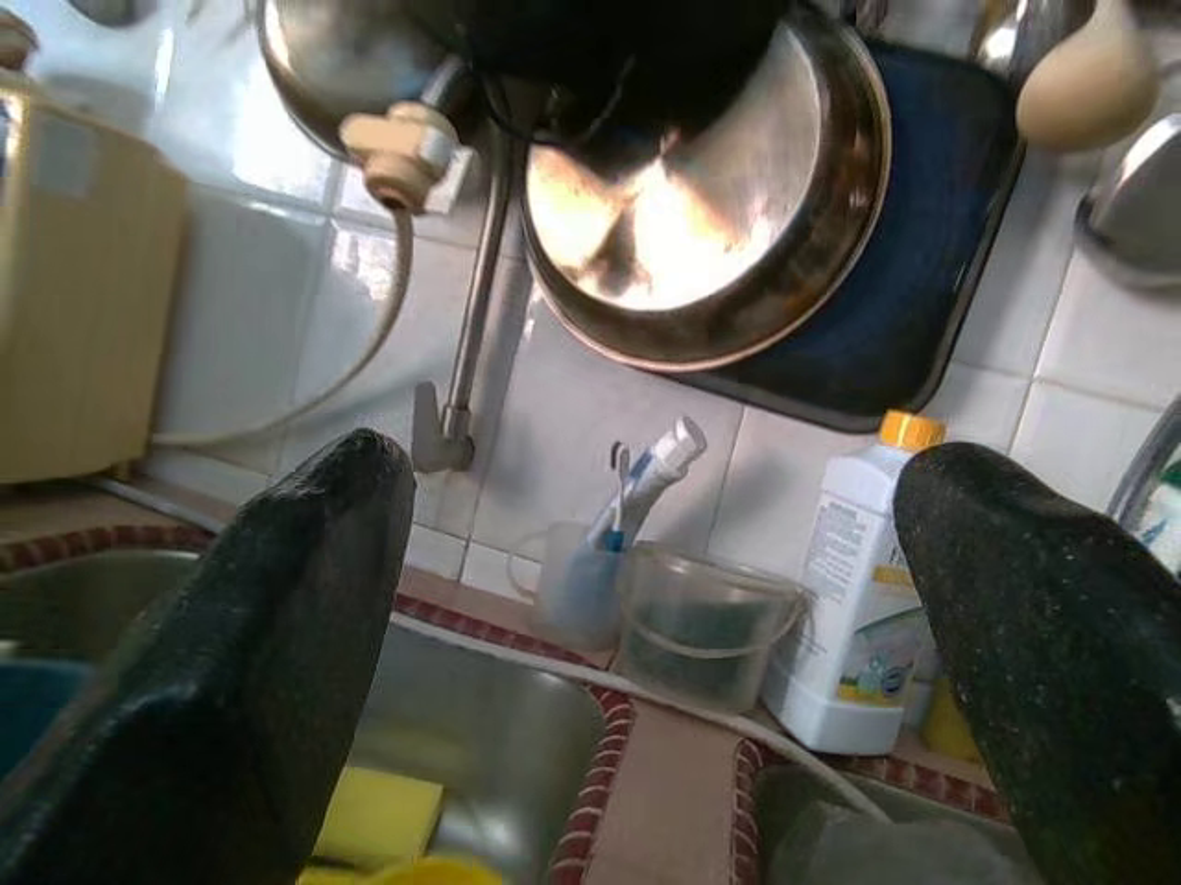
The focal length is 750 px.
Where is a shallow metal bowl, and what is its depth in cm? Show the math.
Position in the image: (683, 253)
Endpoints: (548, 300), (889, 120)
Apparent size = sqrt((889 - 548)**2 + (300 - 120)**2) = 386 px
Real size ~ 26.4 cm
Depth = focal length * real size / apparent size = 750 * 26.4 / 386 = 51.3 cm
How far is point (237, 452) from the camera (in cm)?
66.4
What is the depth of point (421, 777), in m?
0.545
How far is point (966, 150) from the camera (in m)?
0.483
